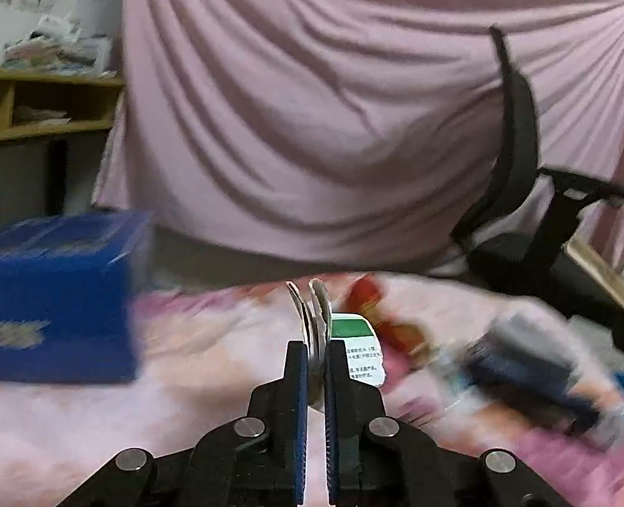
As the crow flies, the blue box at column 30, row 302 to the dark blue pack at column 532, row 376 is thirty-four centimetres.
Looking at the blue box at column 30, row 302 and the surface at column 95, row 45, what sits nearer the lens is the blue box at column 30, row 302.
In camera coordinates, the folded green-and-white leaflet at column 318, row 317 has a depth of fourteen centimetres.
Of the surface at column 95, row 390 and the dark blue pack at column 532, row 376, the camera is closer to the surface at column 95, row 390.
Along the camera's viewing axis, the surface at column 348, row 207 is one hundred twelve centimetres out.
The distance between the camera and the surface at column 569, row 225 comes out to fifty-seven centimetres.
